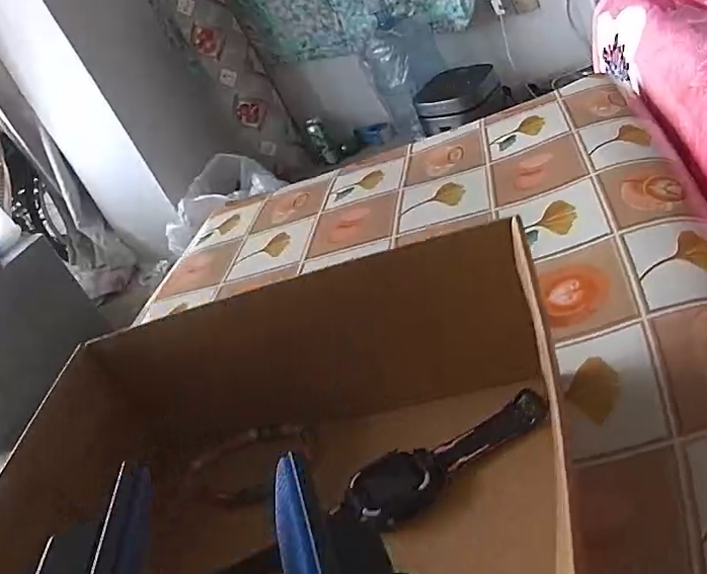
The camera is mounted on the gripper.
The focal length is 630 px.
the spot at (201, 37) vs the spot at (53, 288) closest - The spot at (53, 288)
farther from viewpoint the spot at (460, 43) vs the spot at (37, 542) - The spot at (460, 43)
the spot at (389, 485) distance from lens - 33 centimetres
